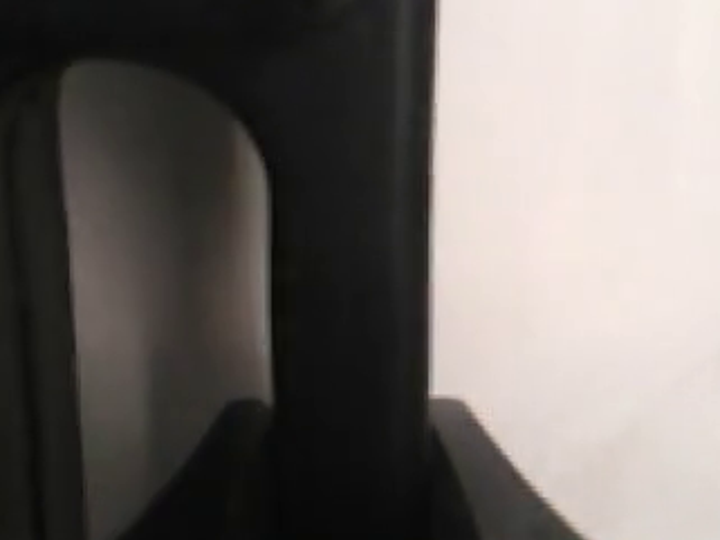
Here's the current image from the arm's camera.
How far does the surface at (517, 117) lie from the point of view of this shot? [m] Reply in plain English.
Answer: Looking through the camera, the surface at (517, 117) is about 0.157 metres away.
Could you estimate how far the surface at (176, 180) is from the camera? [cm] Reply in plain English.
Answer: From where the picture was taken, the surface at (176, 180) is about 15.0 centimetres away.
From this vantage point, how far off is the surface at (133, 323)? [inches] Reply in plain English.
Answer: From where the picture was taken, the surface at (133, 323) is about 6.2 inches away.
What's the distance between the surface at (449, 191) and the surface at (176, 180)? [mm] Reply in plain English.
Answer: Measured in 3D, the distance from the surface at (449, 191) to the surface at (176, 180) is 39 millimetres.
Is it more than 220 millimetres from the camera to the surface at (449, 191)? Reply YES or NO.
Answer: NO
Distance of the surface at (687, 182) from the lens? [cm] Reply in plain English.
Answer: Measured from the camera, the surface at (687, 182) is 16.3 centimetres away.
